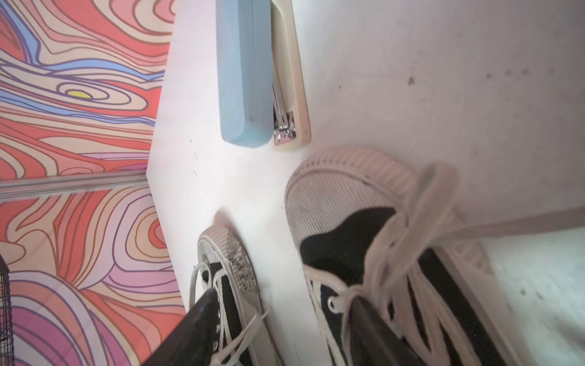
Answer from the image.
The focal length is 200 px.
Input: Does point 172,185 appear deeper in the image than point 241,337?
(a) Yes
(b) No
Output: (a)
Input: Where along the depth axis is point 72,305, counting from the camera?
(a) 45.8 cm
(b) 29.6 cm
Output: (a)
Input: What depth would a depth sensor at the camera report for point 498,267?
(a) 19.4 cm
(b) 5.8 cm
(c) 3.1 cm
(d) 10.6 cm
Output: (d)
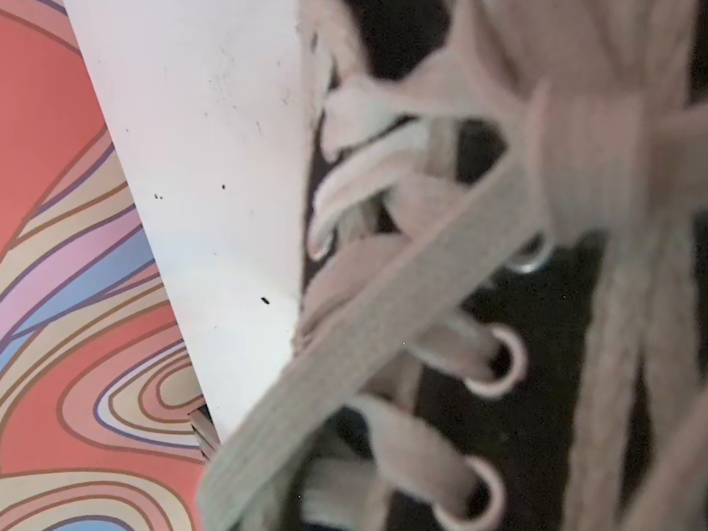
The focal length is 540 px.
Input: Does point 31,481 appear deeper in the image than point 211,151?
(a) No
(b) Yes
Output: (b)
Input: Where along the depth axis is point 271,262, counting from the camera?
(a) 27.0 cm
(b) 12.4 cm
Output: (a)
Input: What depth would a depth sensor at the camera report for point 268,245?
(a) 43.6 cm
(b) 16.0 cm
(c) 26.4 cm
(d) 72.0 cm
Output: (c)
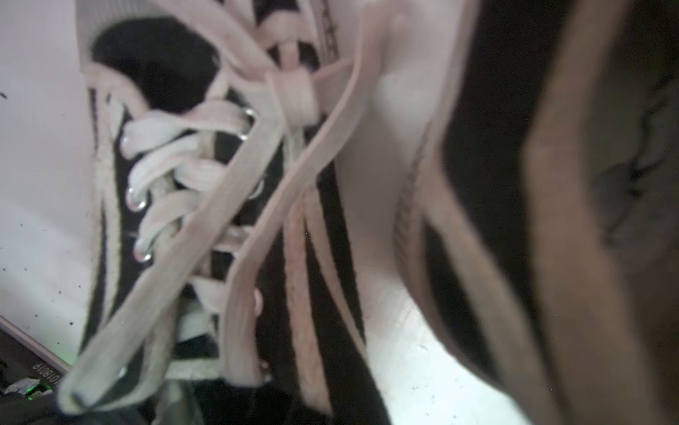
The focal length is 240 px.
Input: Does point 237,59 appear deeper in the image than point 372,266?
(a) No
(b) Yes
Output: (a)
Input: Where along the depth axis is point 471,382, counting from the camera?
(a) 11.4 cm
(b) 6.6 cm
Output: (a)
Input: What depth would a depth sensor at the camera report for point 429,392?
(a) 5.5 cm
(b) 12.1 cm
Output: (b)
